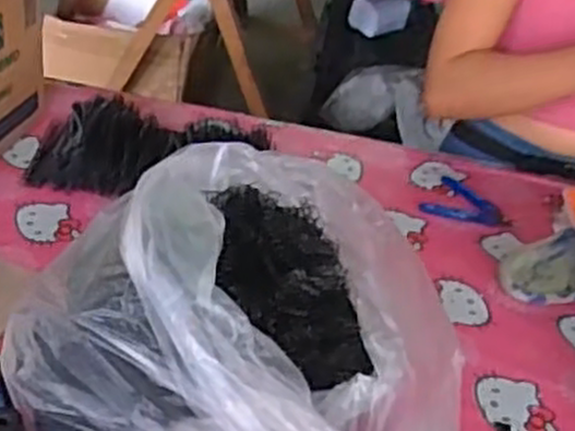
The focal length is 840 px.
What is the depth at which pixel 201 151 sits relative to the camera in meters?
0.78

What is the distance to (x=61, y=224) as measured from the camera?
1011mm

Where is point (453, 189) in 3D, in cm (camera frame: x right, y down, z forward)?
(22.8, -3.4, 121.0)

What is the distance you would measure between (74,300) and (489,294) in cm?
55.1

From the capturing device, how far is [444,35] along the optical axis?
120.0cm

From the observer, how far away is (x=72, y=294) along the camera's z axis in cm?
64.7

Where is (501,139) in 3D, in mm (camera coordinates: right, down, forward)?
(313, -110, 1298)

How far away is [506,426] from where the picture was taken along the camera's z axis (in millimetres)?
843

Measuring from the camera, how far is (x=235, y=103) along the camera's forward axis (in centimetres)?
268.3

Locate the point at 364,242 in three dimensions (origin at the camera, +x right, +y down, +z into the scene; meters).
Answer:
(0.068, 0.026, 0.765)

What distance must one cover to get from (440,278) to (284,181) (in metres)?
0.30

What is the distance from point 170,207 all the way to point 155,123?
0.51 metres

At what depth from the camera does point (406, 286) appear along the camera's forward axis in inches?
29.93

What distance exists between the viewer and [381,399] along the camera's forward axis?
724 millimetres

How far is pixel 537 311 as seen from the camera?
1.01 m

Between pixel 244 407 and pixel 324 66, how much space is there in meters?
2.31
